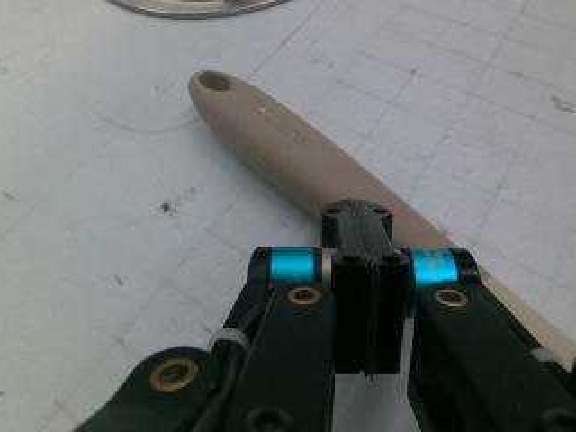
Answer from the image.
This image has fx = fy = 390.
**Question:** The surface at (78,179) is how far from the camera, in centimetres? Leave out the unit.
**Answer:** 14.2

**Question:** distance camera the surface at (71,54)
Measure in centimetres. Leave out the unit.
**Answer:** 17.9

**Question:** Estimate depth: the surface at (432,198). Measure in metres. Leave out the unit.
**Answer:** 0.124

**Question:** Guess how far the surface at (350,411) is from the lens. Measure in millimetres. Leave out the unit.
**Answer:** 96

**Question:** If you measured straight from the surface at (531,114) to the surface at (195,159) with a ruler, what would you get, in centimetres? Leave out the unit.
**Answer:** 12.4

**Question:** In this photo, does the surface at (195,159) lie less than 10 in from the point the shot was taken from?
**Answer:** Yep.

